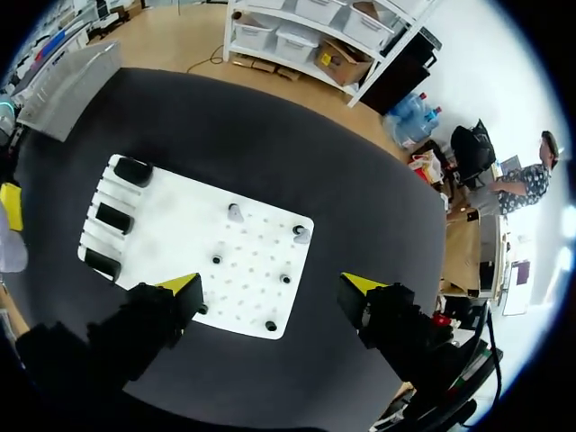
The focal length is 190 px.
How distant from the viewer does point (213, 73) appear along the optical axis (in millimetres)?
1145

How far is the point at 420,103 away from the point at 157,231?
1.88m

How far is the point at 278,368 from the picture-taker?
186 mm

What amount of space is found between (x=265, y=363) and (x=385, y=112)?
75.11 inches

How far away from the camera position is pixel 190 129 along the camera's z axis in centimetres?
23.0

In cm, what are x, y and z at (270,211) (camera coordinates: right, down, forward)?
(-0.8, 0.1, 22.5)

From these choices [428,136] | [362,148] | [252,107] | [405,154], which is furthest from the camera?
[405,154]

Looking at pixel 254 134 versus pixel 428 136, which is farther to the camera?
pixel 428 136

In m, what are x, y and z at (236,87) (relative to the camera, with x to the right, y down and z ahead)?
(-0.067, -0.202, 0.263)

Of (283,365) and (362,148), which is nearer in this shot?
(283,365)

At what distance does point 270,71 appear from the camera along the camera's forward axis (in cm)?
123.5

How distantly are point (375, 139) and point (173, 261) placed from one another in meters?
1.61

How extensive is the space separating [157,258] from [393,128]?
179.6 centimetres

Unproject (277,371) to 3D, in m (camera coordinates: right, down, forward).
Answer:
(0.001, 0.214, 0.185)

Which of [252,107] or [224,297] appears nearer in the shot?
[224,297]

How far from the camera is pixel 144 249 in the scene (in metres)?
0.18

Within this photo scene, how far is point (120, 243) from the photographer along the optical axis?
0.562 feet

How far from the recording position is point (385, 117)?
1376 millimetres

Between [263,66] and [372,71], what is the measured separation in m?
0.86

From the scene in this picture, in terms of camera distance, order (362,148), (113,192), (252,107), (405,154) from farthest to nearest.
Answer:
(405,154) > (362,148) > (252,107) > (113,192)

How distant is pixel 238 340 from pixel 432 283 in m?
0.39

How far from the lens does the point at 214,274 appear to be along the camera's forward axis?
19.4 cm

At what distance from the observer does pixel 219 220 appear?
8.20 inches
